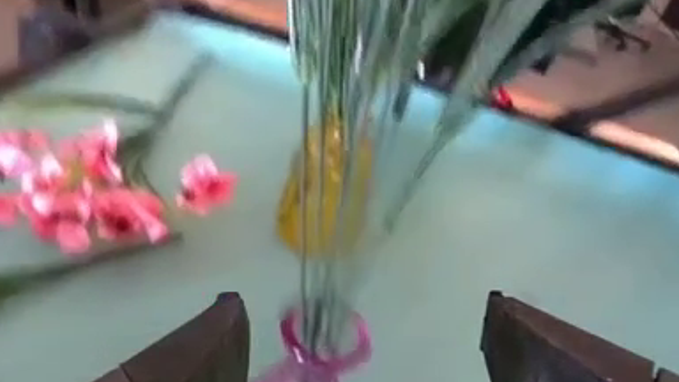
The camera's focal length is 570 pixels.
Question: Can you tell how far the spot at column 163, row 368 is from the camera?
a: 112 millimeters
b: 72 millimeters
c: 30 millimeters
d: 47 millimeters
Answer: b

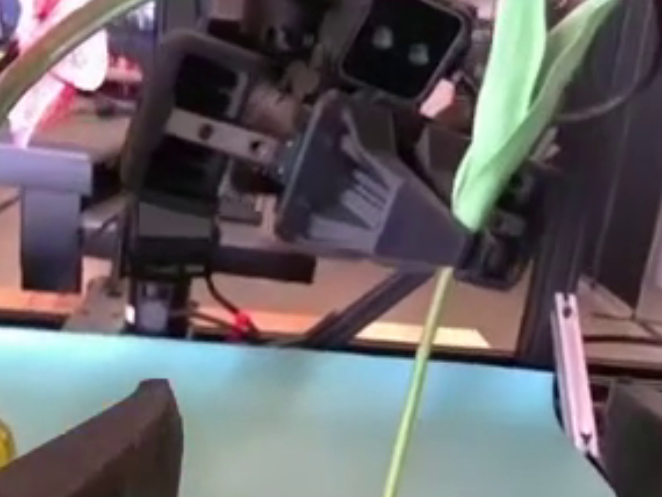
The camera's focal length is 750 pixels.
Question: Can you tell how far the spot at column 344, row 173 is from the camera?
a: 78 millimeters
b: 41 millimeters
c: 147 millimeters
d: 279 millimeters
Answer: d

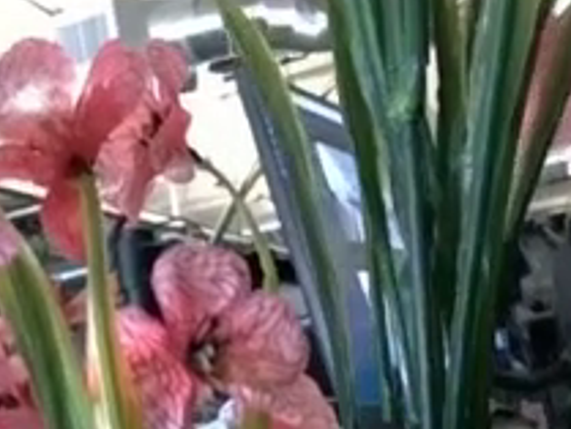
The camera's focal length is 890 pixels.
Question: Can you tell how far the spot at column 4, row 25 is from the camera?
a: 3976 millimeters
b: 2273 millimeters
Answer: a

